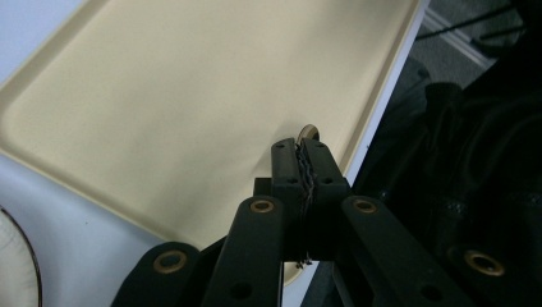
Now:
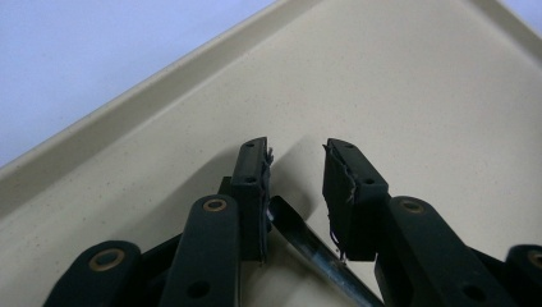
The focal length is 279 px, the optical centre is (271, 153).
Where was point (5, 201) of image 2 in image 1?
[62, 43]
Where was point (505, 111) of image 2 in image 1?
out of view
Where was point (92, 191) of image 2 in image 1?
[92, 38]
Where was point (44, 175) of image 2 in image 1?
[71, 33]
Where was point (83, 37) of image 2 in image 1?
out of view
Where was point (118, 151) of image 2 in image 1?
[97, 22]
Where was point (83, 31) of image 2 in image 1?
out of view
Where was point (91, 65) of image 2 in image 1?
out of view
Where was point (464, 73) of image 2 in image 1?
out of view
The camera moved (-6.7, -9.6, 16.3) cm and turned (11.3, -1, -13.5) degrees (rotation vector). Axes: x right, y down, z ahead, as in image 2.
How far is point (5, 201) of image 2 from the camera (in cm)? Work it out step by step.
Same point in image 1: (62, 43)
Lens distortion: small
Corrected for the turn = (62, 43) rotated by (-11.3, 1, 13.5) degrees = (106, 63)
Shift in y = 63 - 201 = -138 px
Pixels from centre = 63 - 153 = -90 px
Depth = (focal length × move down - pixels from centre × move ahead) / shift = (279 × (-9.6) - (-90) × 16.3) / (-138) = (-2678.4 - (-1467)) / (-138) = -1211.4 / (-138) = 8.8 cm
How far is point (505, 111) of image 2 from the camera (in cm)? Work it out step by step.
Same point in image 1: out of view, so can't triangulate
Depth ≈ 17.3 cm
